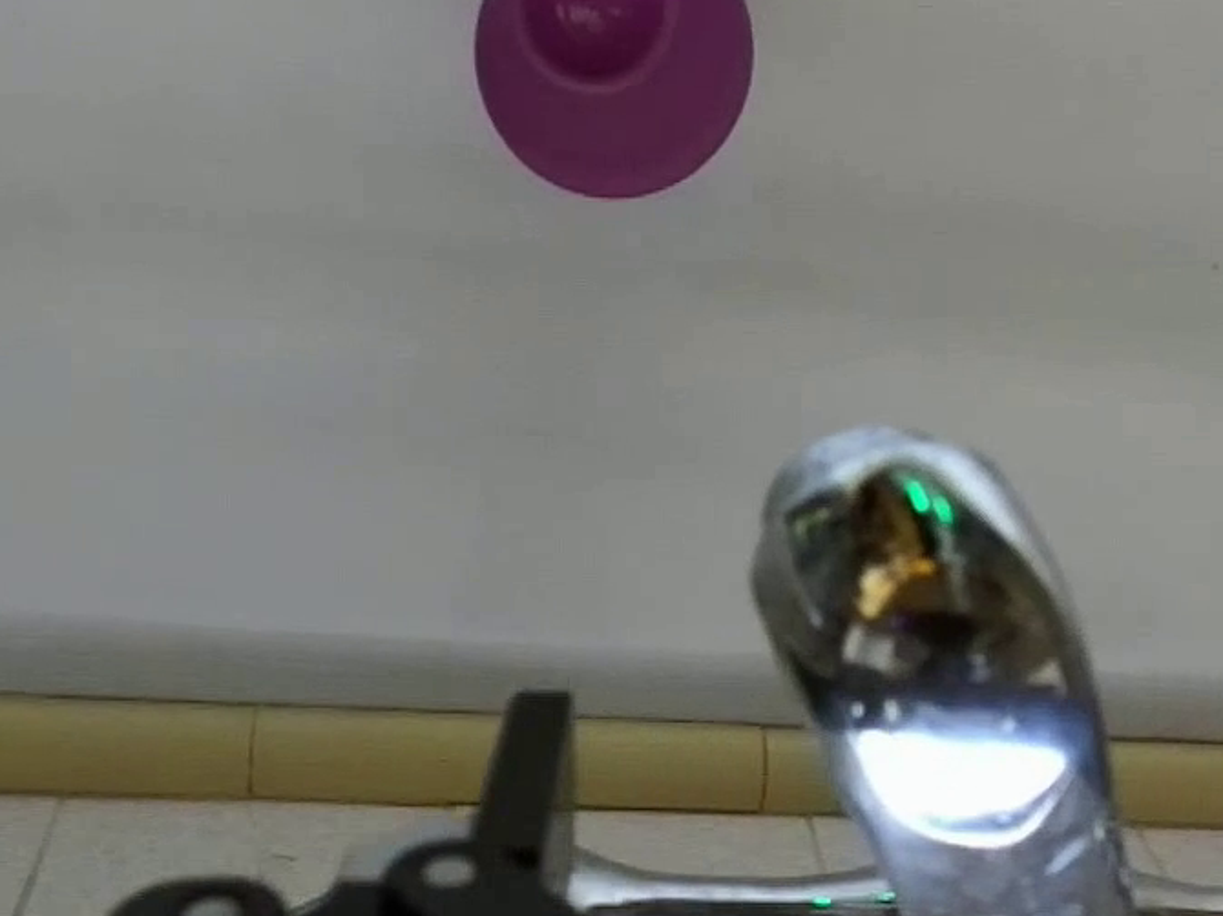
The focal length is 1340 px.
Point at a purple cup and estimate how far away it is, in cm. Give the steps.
Position in the image: (610, 19)
Opposite edges: (477, 69), (751, 69)
Size in pixels = 751 - 477 = 274 px
True size ≈ 7.5 cm
Distance = focal length × true size / size in pixels = 1340 × 7.5 / 274 = 36.7 cm
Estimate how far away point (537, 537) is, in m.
0.442
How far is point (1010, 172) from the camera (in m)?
0.482
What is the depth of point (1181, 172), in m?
0.489
